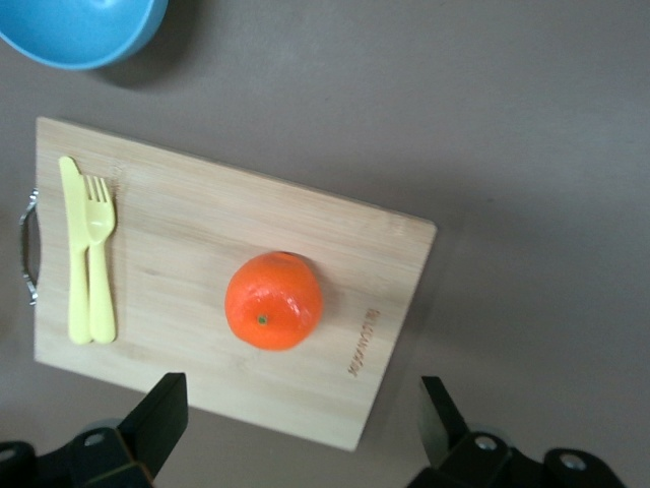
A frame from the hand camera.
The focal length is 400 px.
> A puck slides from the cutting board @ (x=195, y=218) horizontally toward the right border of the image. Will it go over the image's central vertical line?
yes
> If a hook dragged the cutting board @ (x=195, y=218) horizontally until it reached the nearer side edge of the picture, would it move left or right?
left
